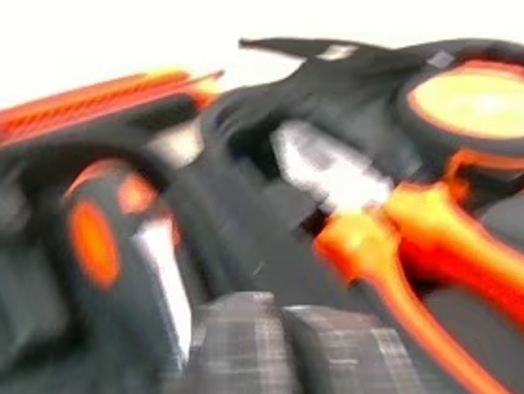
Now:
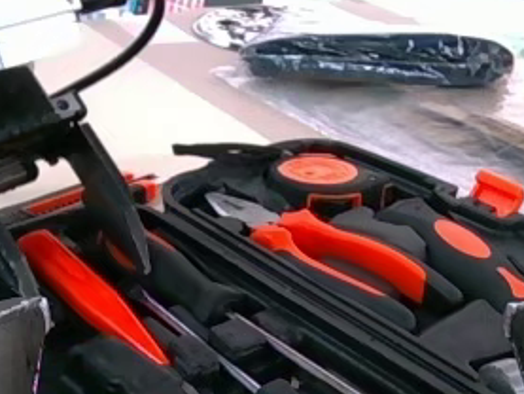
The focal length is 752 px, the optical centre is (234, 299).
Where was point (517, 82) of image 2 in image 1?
out of view
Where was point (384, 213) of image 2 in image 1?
out of view
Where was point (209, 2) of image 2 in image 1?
out of view
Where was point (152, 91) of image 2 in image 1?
out of view
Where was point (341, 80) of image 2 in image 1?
out of view
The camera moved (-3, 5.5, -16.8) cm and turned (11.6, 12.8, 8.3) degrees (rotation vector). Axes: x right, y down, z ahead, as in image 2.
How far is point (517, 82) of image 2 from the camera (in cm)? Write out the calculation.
In image 1: out of view, so can't triangulate
Depth by eye: about 61.9 cm
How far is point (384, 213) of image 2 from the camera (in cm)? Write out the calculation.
In image 1: out of view, so can't triangulate
Depth by eye: about 39.8 cm
